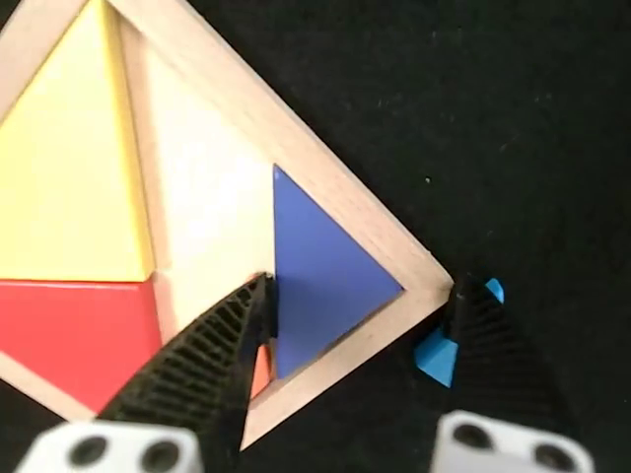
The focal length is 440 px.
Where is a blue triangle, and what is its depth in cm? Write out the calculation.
Location: (331, 283)
Edge pixels: (276, 272), (384, 270)
Size in the image = sqrt((384 - 276)^2 + (272 - 270)^2) = 108 px
Real size: about 3.1 cm
Depth = focal length * real size / size in the image = 440 * 3.1 / 108 = 12.6 cm
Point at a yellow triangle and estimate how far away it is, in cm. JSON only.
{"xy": [73, 216], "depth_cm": 11.8}
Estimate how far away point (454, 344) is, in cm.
13.1
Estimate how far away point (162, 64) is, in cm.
10.8
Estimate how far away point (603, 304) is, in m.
0.135
